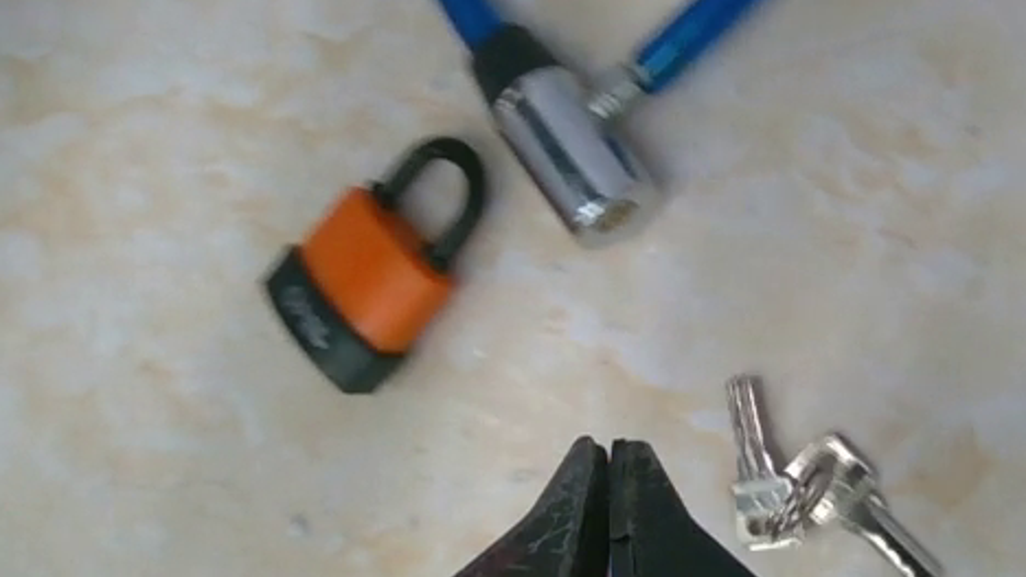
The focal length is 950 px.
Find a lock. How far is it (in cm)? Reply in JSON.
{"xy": [358, 288], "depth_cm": 25.7}
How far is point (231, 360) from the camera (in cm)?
30.7
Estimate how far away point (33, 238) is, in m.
0.349
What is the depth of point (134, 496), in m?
0.326
